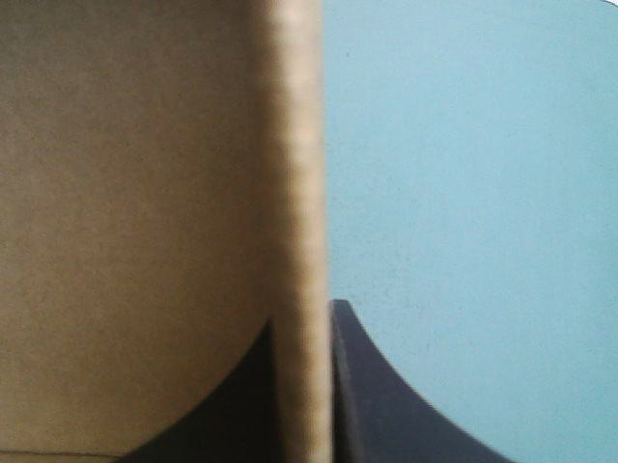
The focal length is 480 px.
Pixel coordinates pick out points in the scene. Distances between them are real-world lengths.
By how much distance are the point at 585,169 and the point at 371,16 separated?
253 millimetres

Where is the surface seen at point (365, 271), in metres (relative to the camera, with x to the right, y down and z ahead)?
(0.048, 0.052, 0.398)

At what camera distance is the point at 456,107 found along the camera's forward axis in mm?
453

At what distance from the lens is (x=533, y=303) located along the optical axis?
419 millimetres

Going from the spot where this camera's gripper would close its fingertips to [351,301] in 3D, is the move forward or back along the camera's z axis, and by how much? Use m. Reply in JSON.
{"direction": "forward", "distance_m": 0.267}

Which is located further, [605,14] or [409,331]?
[605,14]

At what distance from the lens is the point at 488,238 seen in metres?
0.426

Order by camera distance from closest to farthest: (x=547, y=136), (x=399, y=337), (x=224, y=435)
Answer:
(x=224, y=435) → (x=399, y=337) → (x=547, y=136)

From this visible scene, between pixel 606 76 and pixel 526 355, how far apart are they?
0.301 m

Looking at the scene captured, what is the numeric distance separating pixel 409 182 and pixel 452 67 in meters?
0.130

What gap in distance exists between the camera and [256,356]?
3.53 inches

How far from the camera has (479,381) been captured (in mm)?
393

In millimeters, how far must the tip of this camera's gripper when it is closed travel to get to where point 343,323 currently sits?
20

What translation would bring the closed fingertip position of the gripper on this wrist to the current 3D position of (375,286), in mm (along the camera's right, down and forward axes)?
(55, 33, 274)

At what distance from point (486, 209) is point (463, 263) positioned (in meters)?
0.056

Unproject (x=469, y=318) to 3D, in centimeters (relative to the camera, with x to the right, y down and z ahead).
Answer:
(13.7, 9.3, 40.5)

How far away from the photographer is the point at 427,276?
1.335 ft

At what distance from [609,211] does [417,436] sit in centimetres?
47.6

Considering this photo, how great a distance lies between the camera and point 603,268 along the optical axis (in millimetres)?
440

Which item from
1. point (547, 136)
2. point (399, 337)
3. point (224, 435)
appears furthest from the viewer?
point (547, 136)

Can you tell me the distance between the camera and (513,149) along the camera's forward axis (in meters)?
0.453

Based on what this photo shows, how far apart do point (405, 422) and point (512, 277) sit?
1.277ft

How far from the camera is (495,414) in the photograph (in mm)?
389

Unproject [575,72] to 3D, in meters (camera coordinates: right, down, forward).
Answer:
(0.271, -0.138, 0.488)

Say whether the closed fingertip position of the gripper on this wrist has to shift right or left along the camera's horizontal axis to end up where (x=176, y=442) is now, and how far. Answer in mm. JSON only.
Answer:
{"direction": "left", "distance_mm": 19}

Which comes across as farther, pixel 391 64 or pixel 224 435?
pixel 391 64

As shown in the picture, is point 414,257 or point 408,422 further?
point 414,257
